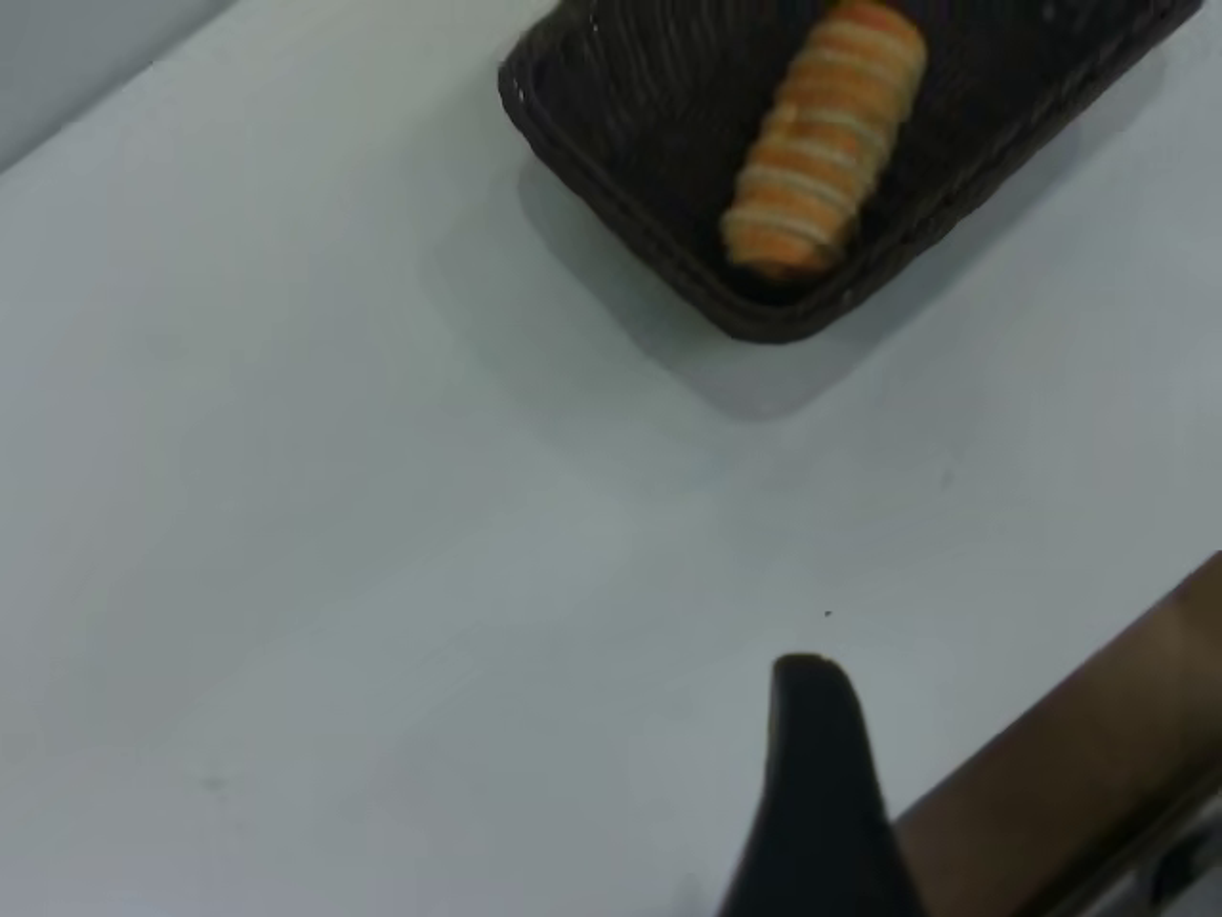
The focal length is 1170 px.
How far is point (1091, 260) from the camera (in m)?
0.575
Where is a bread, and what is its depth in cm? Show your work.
Location: (821, 136)
Opposite edges: (768, 114), (884, 168)
Span in pixels = sqrt((884 - 768)^2 + (168 - 114)^2) = 128 px
Real span: about 6.1 cm
Distance = focal length * real span / span in pixels = 1170 * 6.1 / 128 = 55.8 cm
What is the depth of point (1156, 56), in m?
0.602
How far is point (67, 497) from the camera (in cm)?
59.3
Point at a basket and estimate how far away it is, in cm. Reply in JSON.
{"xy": [631, 136], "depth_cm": 60.2}
